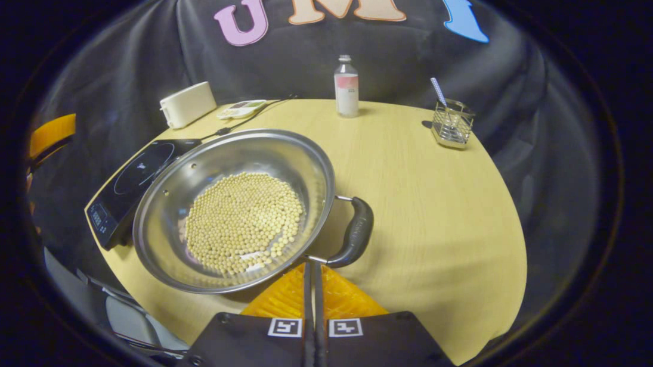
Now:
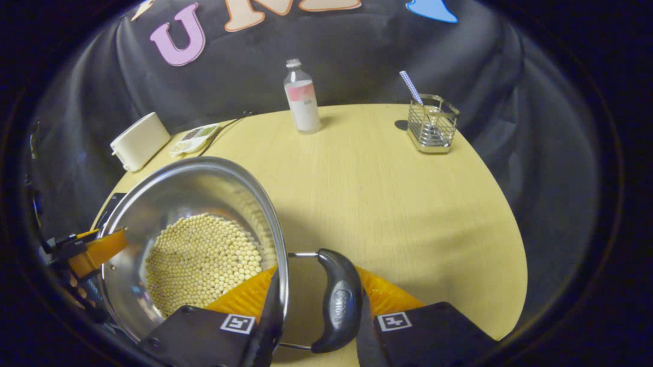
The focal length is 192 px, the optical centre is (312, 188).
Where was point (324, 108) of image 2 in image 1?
[362, 102]
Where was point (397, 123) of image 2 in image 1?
[424, 122]
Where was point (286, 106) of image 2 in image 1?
[331, 93]
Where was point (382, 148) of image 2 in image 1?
[407, 136]
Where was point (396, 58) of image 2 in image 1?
[431, 68]
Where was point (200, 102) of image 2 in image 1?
[250, 81]
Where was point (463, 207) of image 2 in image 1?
[469, 189]
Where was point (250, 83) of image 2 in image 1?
[301, 70]
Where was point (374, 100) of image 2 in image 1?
[407, 103]
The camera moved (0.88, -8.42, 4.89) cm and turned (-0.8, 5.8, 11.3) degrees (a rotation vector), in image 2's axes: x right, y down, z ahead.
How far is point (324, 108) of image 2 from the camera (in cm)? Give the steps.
Match in image 1: (362, 102)
Lens distortion: too large to triangulate
Depth ≈ 52.1 cm
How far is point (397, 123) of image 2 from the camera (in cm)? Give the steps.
Match in image 1: (424, 122)
Lens distortion: too large to triangulate
Depth ≈ 40.6 cm
